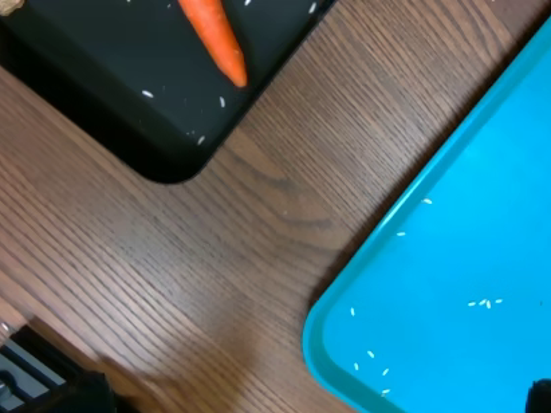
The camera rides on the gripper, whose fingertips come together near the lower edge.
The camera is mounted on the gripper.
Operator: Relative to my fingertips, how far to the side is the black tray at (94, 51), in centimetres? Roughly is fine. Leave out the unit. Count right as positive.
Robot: -14
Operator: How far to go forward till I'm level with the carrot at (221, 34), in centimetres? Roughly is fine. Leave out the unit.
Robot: 20
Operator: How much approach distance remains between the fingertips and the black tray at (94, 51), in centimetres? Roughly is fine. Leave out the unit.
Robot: 21
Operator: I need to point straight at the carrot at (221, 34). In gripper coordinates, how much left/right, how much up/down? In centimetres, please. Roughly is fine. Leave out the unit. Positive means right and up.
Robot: (-5, 7)
